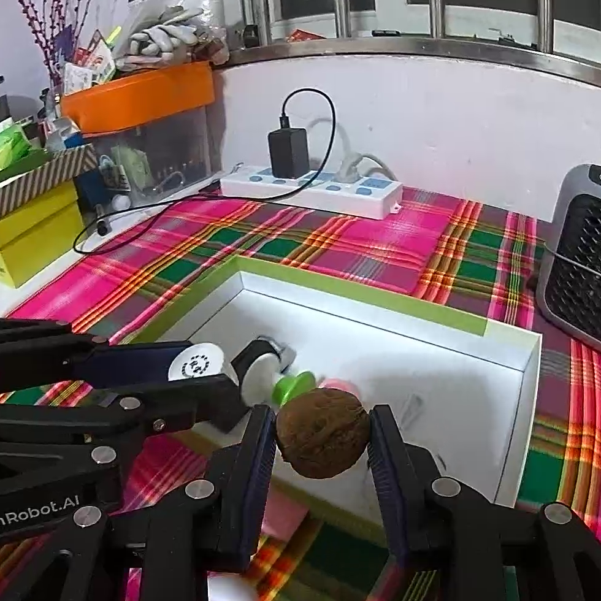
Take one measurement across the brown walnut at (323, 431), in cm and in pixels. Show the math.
Actual size ≈ 2.9 cm
Edge pixels: (323, 387), (323, 479)
Apparent size = 479 - 387 = 92 px
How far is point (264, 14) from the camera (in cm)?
47.1
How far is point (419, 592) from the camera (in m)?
0.14
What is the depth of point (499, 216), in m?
0.43
